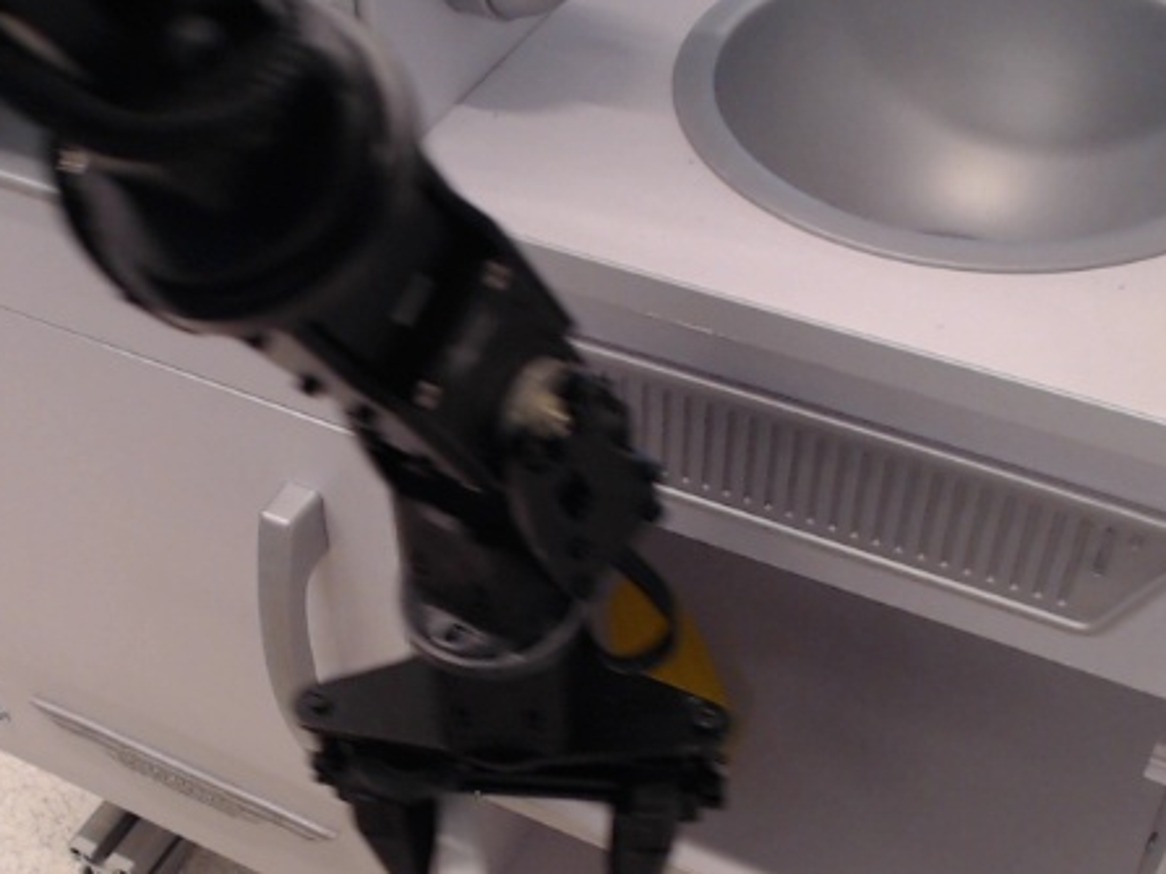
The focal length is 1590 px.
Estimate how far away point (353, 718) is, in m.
0.376
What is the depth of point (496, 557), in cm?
30.6
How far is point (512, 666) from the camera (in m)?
0.327
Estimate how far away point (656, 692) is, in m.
0.374
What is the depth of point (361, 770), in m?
0.384
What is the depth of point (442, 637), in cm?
33.2
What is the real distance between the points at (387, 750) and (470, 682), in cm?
4.7
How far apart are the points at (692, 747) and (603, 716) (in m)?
0.022
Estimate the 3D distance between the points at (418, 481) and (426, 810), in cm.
12.9
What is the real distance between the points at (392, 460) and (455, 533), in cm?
2.2
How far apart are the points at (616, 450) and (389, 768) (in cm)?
12.0
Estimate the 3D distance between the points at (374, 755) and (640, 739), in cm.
6.6
